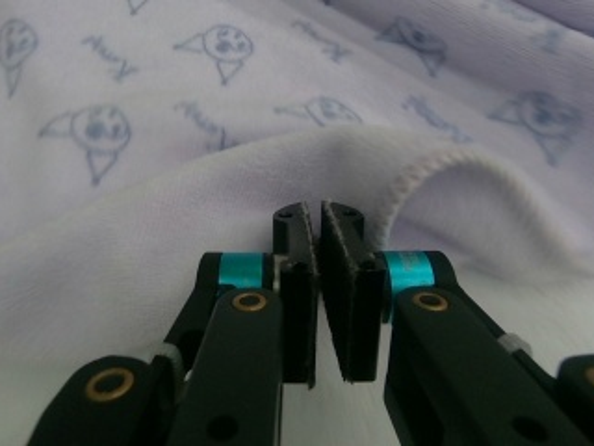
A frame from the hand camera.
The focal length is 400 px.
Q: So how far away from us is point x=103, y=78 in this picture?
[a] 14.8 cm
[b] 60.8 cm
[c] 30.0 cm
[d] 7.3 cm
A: [a] 14.8 cm
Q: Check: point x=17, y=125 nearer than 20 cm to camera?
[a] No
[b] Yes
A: [b] Yes
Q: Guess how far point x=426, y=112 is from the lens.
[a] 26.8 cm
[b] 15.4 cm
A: [b] 15.4 cm
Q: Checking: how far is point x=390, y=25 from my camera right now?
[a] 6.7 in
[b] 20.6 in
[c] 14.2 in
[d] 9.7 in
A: [a] 6.7 in
